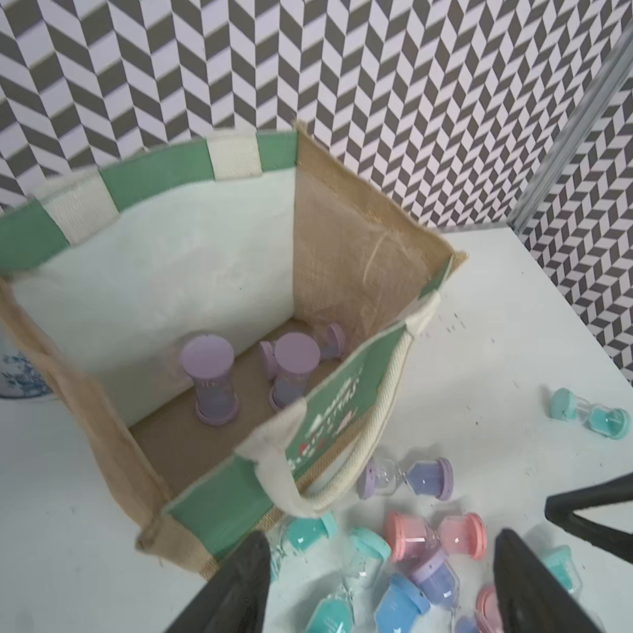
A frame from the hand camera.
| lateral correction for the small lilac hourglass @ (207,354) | left |
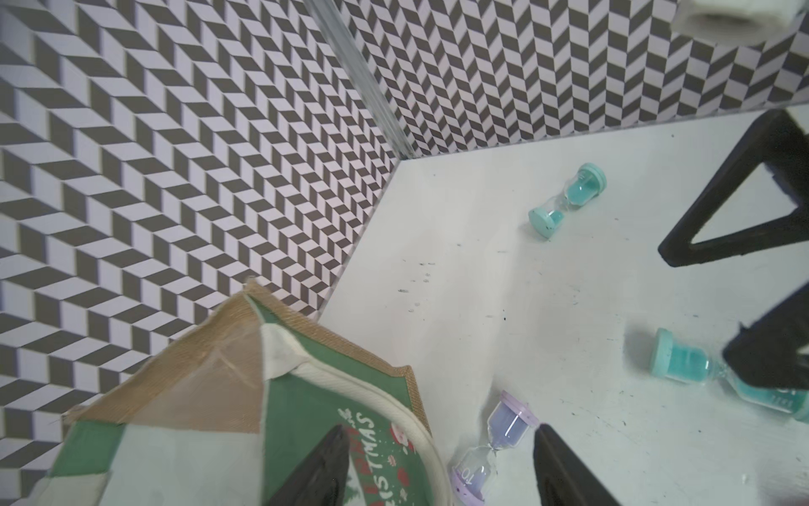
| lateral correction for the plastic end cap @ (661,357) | right |
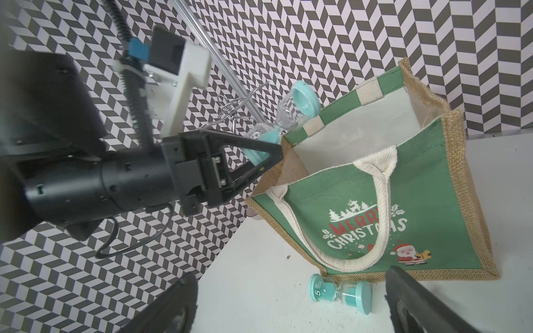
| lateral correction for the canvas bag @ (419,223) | right |
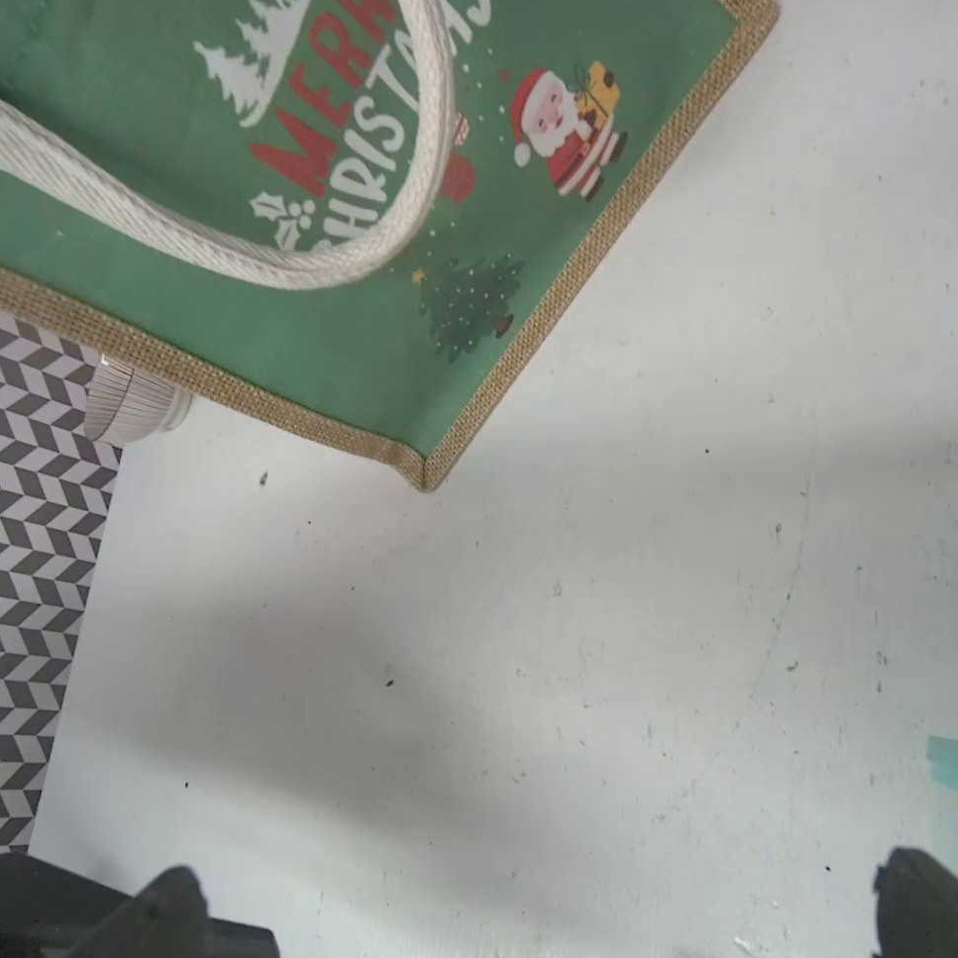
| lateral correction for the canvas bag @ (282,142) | left |
